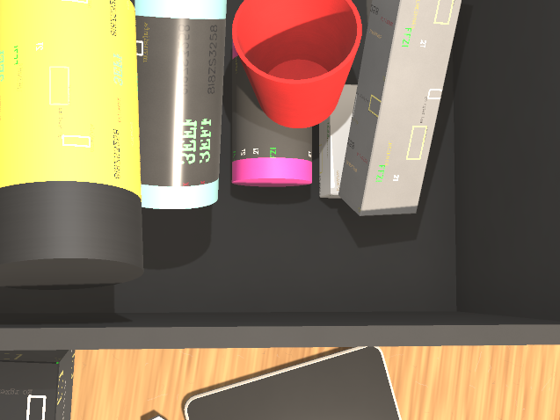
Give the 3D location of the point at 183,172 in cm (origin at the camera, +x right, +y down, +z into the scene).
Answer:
(-6.2, -2.4, 58.8)

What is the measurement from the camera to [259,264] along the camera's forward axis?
71.8cm

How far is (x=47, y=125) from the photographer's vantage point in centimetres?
47.1

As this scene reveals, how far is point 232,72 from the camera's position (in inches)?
27.36

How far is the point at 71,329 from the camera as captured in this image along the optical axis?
1.575 ft

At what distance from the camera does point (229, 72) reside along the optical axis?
28.56 inches

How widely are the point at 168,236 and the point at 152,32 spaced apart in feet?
0.632

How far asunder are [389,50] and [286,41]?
79 millimetres

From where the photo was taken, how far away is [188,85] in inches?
22.66

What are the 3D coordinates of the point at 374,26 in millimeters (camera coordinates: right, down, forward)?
(64, -125, 631)

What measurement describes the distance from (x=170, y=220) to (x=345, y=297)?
0.149 metres

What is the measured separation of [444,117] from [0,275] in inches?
15.86

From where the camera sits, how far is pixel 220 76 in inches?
23.45

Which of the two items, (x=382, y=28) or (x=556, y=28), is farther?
(x=382, y=28)

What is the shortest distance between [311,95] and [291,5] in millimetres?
73

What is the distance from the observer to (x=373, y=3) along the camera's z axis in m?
0.631

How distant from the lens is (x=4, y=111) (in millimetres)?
478

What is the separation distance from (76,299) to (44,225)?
245mm

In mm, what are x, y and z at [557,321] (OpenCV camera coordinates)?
(170, 68, 568)
